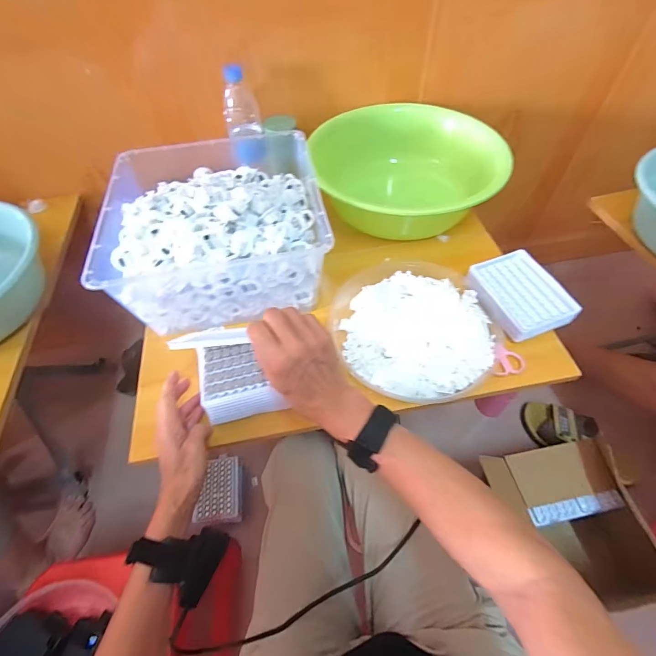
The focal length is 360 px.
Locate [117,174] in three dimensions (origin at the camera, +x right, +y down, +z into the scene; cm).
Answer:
(-32.5, -23.8, 56.0)

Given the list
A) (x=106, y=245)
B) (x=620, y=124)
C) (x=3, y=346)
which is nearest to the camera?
(x=106, y=245)

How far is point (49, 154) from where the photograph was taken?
2.896ft

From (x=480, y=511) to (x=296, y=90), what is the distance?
765mm

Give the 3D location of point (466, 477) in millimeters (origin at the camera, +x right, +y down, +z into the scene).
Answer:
(117, 126, 304)

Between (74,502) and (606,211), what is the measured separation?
127.1 cm

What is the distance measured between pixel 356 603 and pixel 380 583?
56 mm

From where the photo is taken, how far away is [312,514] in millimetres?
480

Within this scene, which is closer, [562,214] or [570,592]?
[570,592]

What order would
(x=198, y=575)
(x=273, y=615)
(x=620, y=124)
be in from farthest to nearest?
1. (x=620, y=124)
2. (x=273, y=615)
3. (x=198, y=575)

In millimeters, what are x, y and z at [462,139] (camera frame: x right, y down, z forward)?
(241, -337, 647)

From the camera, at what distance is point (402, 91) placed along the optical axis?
717 millimetres

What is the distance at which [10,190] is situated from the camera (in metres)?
0.806

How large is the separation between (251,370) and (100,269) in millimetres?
233

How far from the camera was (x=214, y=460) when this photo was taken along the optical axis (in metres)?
0.840

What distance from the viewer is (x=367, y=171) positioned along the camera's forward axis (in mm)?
725

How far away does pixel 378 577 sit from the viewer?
0.460 metres

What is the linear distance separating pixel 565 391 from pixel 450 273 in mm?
711

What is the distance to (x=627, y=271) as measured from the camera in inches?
41.59

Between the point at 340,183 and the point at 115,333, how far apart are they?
103.2 cm

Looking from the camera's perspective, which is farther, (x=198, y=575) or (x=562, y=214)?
(x=562, y=214)

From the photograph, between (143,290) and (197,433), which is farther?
(143,290)

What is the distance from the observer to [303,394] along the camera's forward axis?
13.47 inches
